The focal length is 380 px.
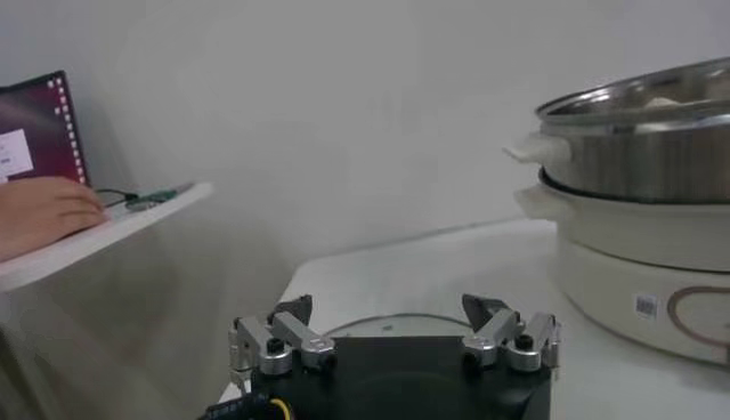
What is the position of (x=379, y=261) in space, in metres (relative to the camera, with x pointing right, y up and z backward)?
(0.019, -0.086, -0.673)

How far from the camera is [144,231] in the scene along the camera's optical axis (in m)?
0.811

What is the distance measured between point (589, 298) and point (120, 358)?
104.7cm

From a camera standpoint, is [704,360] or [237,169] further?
[237,169]

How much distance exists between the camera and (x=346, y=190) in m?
0.727

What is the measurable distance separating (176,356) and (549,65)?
3.318ft

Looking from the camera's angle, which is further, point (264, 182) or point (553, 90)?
point (264, 182)

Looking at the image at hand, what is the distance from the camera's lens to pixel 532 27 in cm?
60.7

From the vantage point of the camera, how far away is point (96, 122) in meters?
0.750

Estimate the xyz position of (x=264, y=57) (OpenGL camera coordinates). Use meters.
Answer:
(-0.189, 0.281, -0.674)

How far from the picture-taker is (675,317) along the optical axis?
0.988 feet

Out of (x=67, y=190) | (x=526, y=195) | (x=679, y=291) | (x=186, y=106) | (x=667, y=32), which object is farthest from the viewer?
(x=186, y=106)

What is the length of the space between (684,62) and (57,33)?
1.112 metres

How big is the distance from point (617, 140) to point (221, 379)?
0.947 metres

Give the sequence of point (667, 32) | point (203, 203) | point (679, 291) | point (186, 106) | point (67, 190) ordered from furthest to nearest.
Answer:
1. point (203, 203)
2. point (186, 106)
3. point (667, 32)
4. point (67, 190)
5. point (679, 291)

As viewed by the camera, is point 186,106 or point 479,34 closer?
point 479,34

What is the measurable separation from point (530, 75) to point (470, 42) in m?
0.117

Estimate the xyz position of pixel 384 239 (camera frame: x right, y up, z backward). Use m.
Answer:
(0.032, -0.051, -0.748)

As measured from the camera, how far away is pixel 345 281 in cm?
63.3

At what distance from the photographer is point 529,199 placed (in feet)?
1.301

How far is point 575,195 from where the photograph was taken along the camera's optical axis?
1.117 feet

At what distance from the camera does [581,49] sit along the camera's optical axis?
60.8cm

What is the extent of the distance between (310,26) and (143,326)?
2.552 feet
